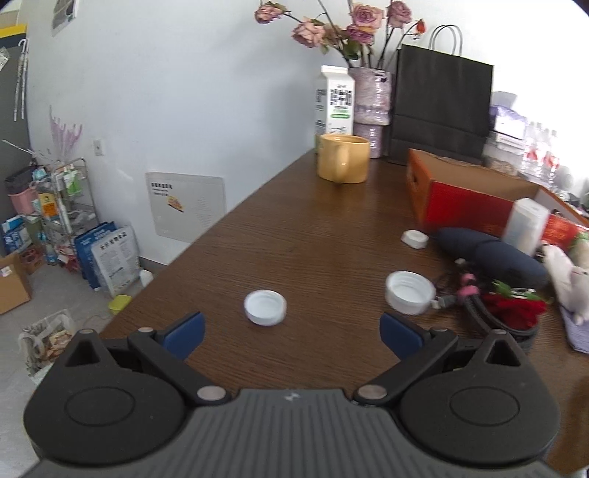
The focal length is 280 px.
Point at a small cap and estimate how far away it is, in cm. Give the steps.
Pixel: (264, 307)
Opposite edges: (244, 307), (286, 307)
Apparent span = 286 − 244 = 42 px
True span ≈ 3.1 cm
Distance = focal length × true span / apparent span = 280 × 3.1 / 42 = 20.7 cm
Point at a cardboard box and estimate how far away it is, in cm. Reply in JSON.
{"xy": [451, 193], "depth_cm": 28.3}
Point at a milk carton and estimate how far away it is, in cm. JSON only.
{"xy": [334, 92], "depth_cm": 55.8}
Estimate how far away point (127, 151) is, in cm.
105.9
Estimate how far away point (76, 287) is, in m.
1.230
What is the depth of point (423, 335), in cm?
9.4
